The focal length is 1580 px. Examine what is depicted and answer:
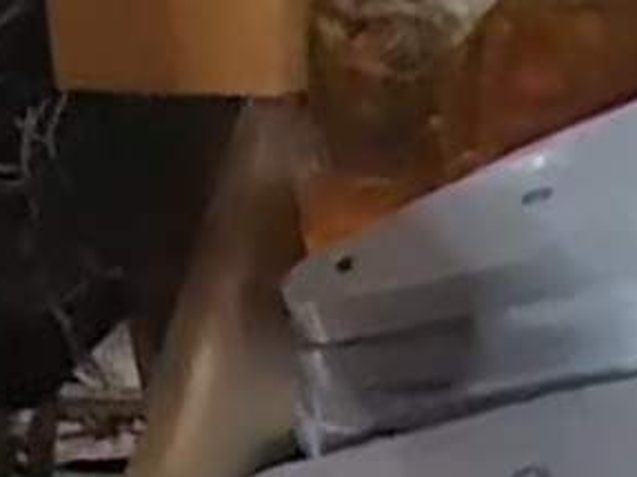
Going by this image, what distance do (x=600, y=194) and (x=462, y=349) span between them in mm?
52

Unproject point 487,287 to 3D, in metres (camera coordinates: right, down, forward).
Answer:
(0.040, 0.012, 0.374)

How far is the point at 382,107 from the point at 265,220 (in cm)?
6.0

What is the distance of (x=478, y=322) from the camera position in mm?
384

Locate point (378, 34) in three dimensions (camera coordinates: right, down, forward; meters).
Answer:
(0.018, -0.061, 0.475)

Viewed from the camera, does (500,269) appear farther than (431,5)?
No

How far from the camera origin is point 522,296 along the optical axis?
14.98 inches

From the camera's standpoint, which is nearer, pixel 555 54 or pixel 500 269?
pixel 500 269

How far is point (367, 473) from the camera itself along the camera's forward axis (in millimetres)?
330

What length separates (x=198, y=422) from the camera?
1.467 ft

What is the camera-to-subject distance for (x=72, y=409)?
65.27 inches

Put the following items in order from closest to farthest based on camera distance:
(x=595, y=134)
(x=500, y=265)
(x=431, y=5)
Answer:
(x=500, y=265) < (x=595, y=134) < (x=431, y=5)

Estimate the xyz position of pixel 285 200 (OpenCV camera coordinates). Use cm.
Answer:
(-1.1, -1.3, 52.6)

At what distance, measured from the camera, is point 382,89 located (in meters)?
0.49

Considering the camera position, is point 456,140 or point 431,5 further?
point 456,140

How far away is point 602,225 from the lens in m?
0.39

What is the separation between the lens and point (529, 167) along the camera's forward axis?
16.09 inches

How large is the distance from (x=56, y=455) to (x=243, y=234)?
1.21 m

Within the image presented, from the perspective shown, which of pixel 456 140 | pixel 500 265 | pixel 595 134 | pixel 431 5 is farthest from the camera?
pixel 456 140

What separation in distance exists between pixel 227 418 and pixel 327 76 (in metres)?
0.12

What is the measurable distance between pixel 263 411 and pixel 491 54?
0.13 meters

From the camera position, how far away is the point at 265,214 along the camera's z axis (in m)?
0.53
